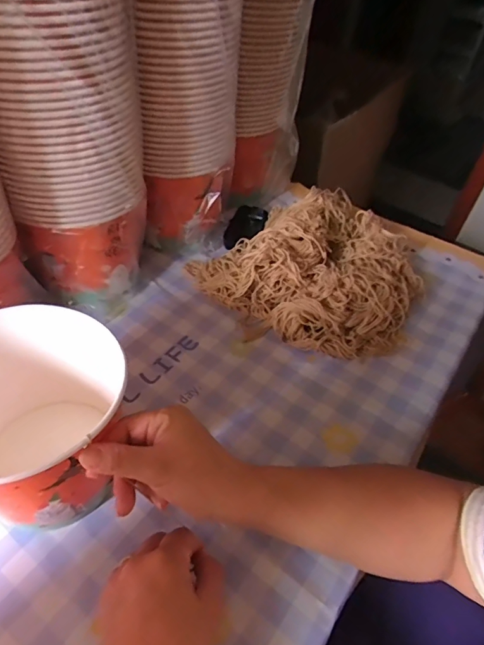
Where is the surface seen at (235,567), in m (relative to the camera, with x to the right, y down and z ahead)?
(-0.006, 0.206, 0.353)

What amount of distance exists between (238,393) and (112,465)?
0.210 m

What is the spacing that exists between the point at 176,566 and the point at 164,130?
1.482ft

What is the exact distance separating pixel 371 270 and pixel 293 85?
0.318 meters

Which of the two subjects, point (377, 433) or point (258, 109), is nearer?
point (377, 433)

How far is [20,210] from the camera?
439 millimetres

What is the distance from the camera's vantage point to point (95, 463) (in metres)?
0.289

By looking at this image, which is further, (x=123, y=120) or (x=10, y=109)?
(x=123, y=120)

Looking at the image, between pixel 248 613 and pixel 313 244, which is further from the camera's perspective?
pixel 313 244

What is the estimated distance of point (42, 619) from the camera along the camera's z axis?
316 millimetres

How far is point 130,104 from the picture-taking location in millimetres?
431

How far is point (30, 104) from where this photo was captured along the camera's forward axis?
36.7 cm

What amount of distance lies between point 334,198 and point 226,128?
0.731 ft

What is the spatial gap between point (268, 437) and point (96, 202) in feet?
0.996

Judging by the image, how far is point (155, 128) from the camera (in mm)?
499

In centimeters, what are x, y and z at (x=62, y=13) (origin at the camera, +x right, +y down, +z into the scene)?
(-14.1, -24.2, 33.6)

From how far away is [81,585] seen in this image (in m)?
0.334

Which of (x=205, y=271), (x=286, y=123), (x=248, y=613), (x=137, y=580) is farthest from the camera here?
(x=286, y=123)

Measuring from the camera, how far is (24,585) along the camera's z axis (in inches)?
13.01

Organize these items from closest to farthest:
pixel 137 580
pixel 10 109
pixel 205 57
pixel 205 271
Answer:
pixel 137 580
pixel 10 109
pixel 205 57
pixel 205 271

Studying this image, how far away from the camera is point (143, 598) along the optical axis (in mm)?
263

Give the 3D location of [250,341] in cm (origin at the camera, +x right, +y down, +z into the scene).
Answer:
(1.1, 2.4, 54.0)

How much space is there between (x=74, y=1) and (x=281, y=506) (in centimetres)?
41.8
